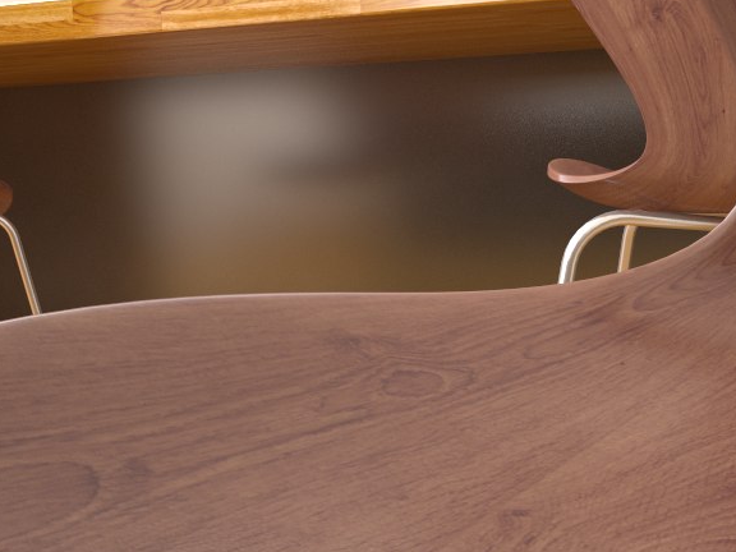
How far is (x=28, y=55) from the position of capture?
1.54 m

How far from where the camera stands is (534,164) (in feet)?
6.21

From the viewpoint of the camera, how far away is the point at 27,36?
53.9 inches

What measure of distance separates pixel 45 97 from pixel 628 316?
84.0 inches

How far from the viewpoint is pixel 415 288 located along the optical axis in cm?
200

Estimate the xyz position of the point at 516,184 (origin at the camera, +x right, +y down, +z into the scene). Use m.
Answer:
(0.25, -0.15, 1.91)

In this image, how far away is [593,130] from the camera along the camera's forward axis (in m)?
1.85

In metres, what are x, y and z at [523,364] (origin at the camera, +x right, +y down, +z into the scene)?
(0.03, 0.02, 0.24)

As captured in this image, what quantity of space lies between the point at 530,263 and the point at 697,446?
1.72 metres

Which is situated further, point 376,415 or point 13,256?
point 13,256

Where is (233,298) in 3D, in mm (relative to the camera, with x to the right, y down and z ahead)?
(-27, 4, 224)

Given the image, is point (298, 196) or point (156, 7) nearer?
point (156, 7)

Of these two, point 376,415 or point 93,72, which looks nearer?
point 376,415

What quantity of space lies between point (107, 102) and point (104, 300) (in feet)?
1.27

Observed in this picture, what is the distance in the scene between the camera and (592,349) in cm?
24

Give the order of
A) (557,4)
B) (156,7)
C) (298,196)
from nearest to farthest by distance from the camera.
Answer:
(557,4) → (156,7) → (298,196)

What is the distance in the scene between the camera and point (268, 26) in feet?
4.18

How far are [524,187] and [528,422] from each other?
172cm

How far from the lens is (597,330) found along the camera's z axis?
0.25 meters

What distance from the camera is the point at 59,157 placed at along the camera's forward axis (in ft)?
7.37

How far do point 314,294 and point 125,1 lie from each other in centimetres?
115

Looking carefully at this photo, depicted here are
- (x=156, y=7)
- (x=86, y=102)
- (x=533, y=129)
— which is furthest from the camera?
(x=86, y=102)

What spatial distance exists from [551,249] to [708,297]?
1665mm
